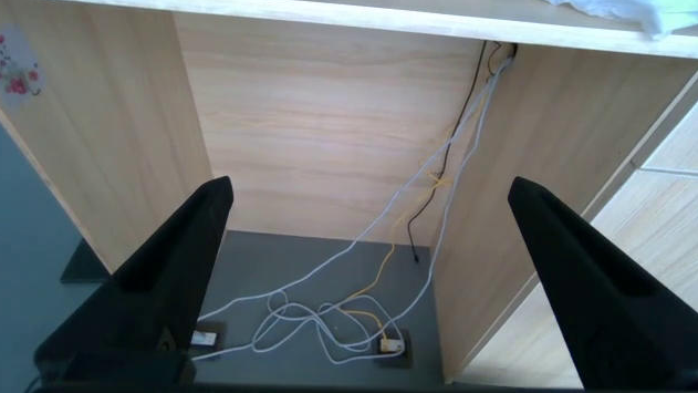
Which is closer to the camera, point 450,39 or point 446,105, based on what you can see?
point 450,39

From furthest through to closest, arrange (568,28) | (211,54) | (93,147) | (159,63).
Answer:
(211,54), (159,63), (93,147), (568,28)

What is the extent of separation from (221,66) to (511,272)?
0.800m

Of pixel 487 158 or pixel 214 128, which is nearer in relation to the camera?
pixel 487 158

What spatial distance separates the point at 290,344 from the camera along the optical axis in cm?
107.2

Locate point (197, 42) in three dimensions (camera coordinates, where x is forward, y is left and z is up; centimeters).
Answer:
(85.3, 35.2, 35.7)

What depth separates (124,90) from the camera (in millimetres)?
675

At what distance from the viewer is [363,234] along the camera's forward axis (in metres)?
1.281

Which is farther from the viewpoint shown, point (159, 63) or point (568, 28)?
point (159, 63)

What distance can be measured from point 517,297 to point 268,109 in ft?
2.394

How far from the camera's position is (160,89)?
794 mm

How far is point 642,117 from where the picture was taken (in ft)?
1.454

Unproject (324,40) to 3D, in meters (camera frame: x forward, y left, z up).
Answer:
(0.837, 0.055, 0.353)

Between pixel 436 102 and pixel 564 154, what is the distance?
400 millimetres

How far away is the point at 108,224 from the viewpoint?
2.164 feet

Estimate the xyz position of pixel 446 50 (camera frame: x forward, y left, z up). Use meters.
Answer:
(0.835, -0.221, 0.330)

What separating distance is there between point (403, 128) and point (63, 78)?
722 mm

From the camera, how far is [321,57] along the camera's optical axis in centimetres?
86.4

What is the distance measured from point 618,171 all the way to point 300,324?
91.1 cm

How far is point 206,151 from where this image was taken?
1064 mm

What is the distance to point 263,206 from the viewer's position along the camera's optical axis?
1.226 m

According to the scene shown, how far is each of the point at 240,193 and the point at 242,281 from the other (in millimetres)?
288

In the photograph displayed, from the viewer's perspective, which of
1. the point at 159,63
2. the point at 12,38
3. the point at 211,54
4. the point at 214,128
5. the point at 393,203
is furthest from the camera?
the point at 393,203
